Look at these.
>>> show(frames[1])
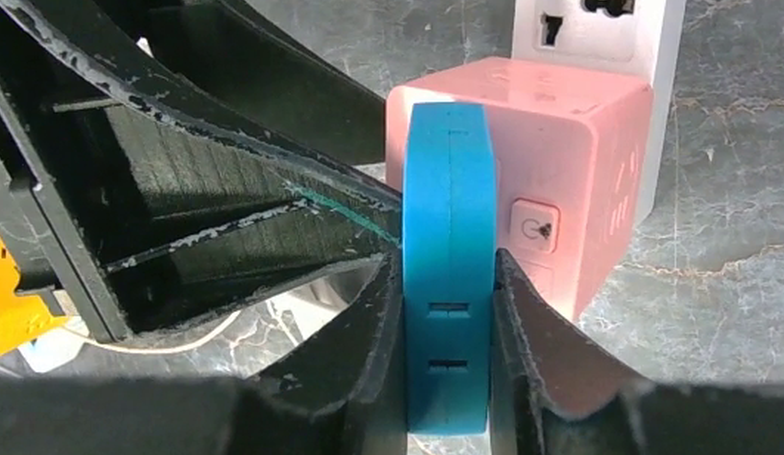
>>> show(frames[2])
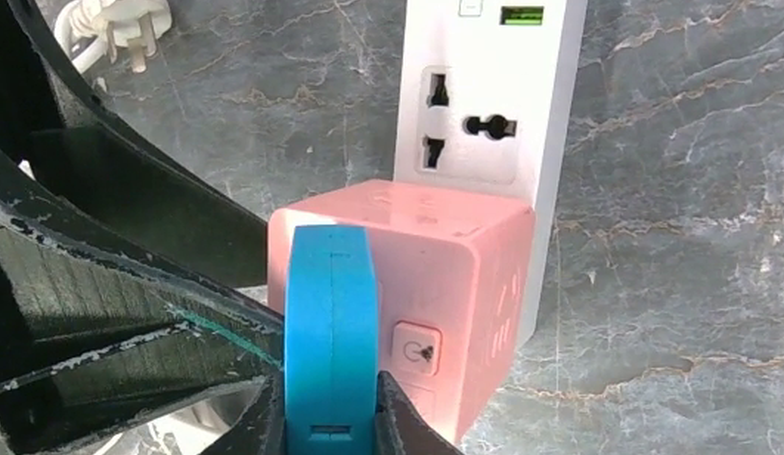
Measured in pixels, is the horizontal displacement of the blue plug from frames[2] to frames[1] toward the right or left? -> Right
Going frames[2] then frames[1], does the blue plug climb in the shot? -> Yes
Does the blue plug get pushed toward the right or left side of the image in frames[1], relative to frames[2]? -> Right
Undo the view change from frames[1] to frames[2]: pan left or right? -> Left
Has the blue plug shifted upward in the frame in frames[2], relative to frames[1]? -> No
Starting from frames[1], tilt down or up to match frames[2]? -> Up
